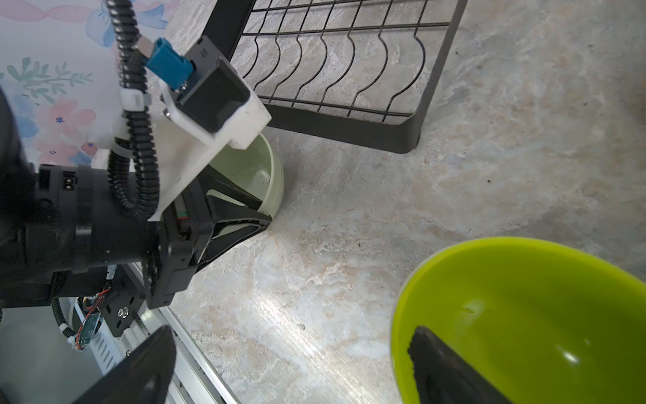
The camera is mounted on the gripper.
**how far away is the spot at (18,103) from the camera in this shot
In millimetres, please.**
Roughly 406 millimetres.

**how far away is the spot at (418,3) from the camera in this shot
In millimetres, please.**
Roughly 290 millimetres.

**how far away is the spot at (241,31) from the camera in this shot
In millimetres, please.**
Roughly 376 millimetres.

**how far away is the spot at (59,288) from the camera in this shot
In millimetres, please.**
Roughly 301 millimetres.

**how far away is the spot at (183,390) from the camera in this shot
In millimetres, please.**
Roughly 279 millimetres.

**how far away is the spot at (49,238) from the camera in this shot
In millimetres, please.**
Roughly 114 millimetres.

